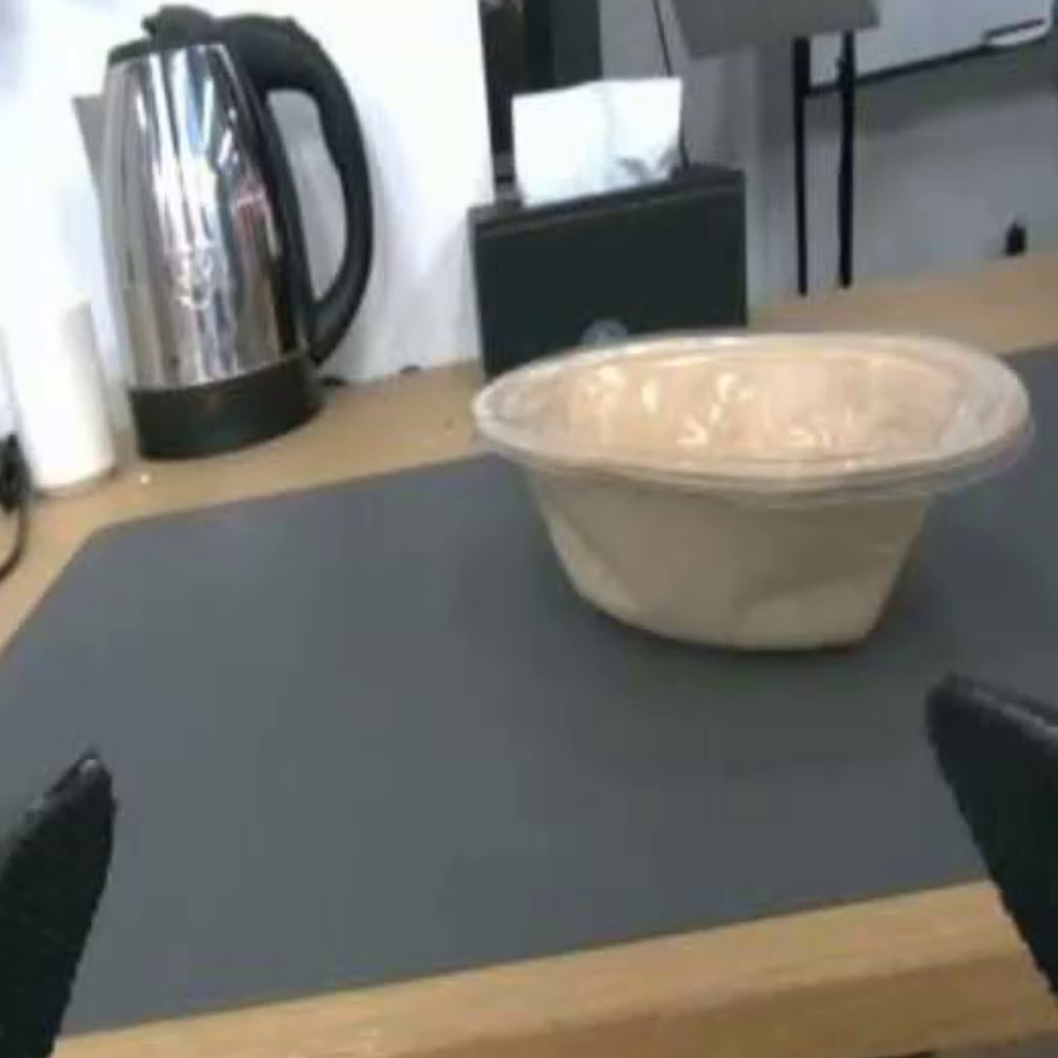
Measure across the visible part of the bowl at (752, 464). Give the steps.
Physical size ≈ 11.7 cm
Edges: (752, 334), (752, 650)
Apparent size = 650 - 334 = 316 px
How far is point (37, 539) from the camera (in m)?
0.601
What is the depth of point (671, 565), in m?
0.330
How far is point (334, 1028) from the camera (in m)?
0.231
